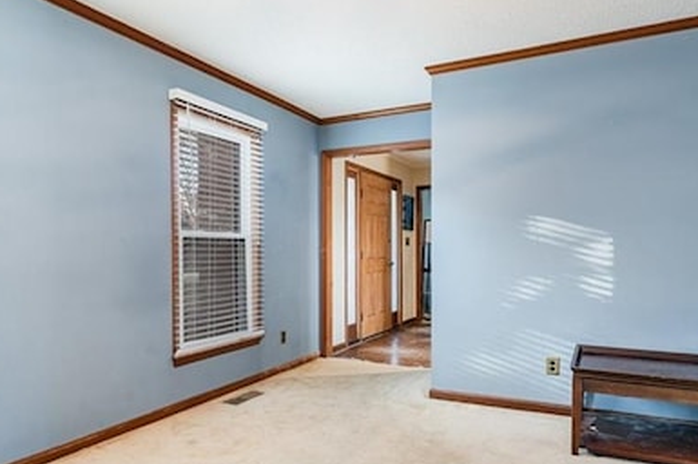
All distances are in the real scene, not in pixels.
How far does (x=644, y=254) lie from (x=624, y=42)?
1325 mm

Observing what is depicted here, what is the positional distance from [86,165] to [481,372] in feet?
9.34

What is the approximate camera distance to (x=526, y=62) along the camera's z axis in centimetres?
352

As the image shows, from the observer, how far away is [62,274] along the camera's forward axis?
271cm

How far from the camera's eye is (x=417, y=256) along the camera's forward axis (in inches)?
305

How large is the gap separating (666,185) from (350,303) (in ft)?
11.3

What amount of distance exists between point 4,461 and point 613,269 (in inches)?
138

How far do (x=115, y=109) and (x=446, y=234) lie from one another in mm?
2331

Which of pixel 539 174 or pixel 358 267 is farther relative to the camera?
pixel 358 267

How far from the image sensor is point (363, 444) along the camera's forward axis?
9.23 feet

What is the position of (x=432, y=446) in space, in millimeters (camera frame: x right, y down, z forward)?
(465, 1198, 2791)

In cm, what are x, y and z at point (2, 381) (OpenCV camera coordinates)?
(-164, 71, 240)

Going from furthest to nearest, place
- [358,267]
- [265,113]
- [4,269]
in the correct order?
[358,267], [265,113], [4,269]

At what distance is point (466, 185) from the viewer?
12.1 ft

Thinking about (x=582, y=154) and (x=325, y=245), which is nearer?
(x=582, y=154)

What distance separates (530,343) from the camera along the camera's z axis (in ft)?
11.2

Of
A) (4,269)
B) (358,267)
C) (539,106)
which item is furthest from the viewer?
(358,267)

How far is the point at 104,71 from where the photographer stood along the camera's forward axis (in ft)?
9.89

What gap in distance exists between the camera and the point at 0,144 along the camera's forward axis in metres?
2.47

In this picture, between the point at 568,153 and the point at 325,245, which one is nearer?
the point at 568,153

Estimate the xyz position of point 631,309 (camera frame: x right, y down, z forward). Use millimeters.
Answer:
(1755, 483, 3143)

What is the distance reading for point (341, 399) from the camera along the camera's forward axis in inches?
145

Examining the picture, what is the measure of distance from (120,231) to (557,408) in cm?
297
